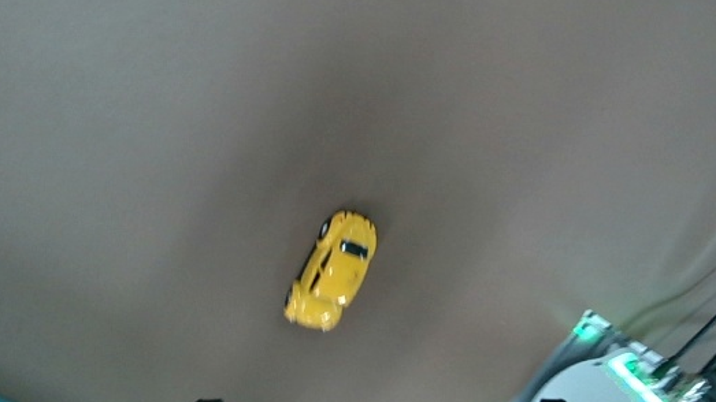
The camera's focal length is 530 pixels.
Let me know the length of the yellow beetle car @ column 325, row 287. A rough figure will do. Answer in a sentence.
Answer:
In the real world, the longest dimension of the yellow beetle car @ column 325, row 287 is about 11 cm.
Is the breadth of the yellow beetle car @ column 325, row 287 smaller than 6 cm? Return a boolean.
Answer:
True
